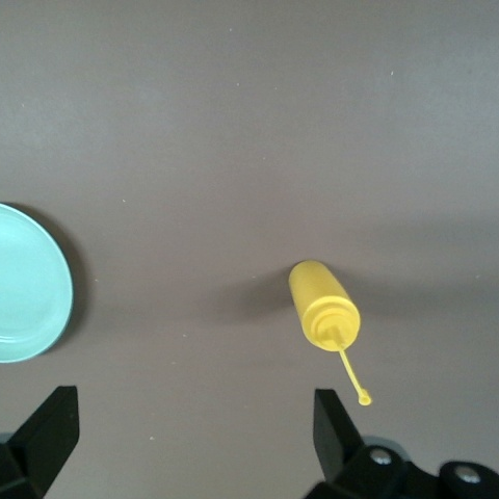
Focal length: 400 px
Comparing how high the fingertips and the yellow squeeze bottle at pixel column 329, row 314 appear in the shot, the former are lower.
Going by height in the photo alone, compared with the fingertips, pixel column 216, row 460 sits lower.
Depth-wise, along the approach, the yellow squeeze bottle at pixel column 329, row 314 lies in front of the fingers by 16 cm.
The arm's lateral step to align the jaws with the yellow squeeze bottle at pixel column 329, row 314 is 10 cm to the right.
